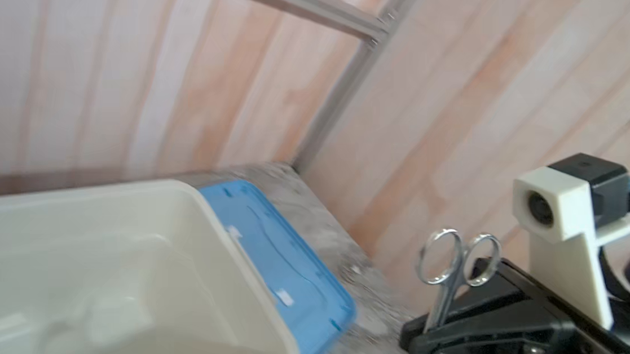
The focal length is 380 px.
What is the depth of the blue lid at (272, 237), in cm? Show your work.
True size ~ 33.6 cm
Opposite edges: (240, 180), (331, 343)
Size in pixels = sqrt((331 - 240)**2 + (343 - 180)**2) = 187 px
Depth = focal length * true size / size in pixels = 380 * 33.6 / 187 = 68.3 cm
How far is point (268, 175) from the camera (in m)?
0.87
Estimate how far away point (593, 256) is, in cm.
20.4
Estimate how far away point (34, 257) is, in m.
0.36
